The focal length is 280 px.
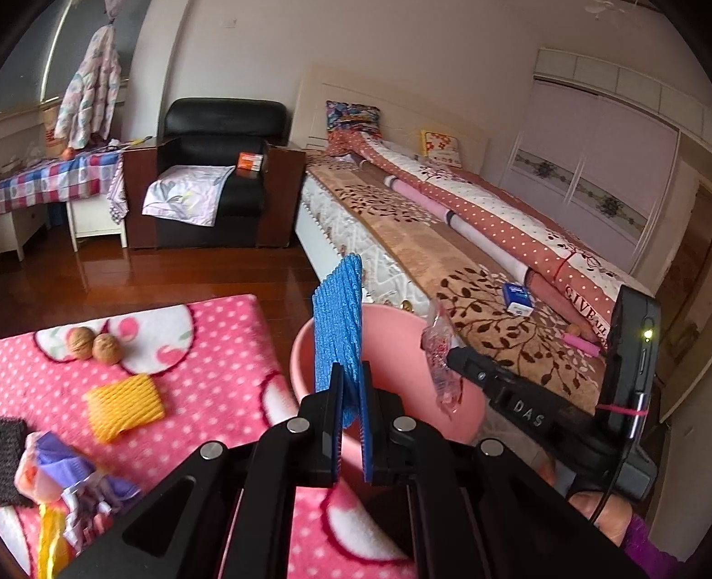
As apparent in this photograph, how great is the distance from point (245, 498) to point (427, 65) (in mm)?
2485

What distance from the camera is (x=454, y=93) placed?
1.843 meters

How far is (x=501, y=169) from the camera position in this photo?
252.8 centimetres

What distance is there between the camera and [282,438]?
7.1 cm

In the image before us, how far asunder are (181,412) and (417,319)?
0.309 metres

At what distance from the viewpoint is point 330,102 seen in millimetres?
1564

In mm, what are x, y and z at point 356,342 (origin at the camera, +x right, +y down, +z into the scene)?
(0, 24, 123)

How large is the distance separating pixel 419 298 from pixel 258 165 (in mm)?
1302

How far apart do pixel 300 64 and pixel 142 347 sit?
2.021 meters

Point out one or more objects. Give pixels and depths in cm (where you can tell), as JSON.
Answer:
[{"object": "fluffy blanket", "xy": [208, 356], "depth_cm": 26.8}, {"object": "soft foam net sheet", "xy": [338, 329]}]

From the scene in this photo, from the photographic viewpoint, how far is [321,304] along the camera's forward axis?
6.43 inches

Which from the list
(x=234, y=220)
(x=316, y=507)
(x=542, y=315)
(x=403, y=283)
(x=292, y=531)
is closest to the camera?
(x=292, y=531)

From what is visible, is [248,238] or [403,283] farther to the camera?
[248,238]

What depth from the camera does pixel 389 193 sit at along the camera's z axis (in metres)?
1.034

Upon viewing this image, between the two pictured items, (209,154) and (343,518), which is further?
(209,154)

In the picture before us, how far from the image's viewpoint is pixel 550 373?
369mm

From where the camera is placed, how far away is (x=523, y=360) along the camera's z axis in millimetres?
394

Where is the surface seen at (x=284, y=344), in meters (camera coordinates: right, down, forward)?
(-0.255, 0.193, 0.965)
